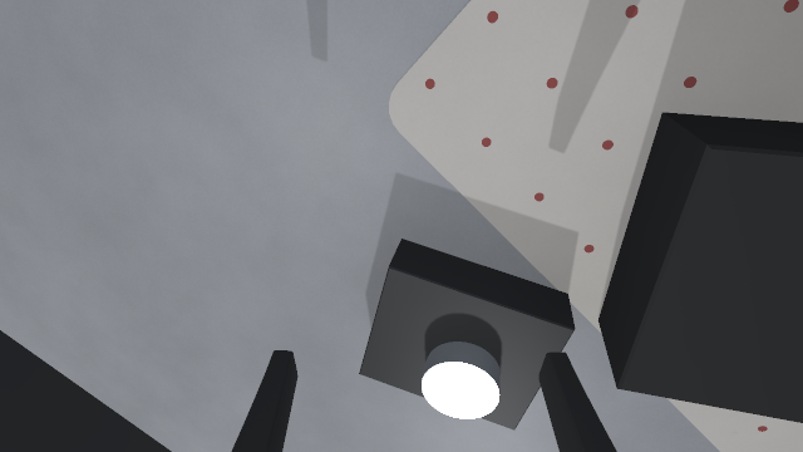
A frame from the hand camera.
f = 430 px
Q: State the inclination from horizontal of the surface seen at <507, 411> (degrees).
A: approx. 0 degrees
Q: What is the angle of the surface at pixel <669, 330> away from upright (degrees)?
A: approx. 90 degrees
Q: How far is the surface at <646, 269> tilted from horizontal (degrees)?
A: approx. 90 degrees
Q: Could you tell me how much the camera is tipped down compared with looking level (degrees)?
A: approx. 60 degrees
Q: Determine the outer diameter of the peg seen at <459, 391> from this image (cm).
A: approx. 2.7 centimetres
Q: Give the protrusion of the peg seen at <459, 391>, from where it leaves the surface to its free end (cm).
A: approx. 1.0 centimetres
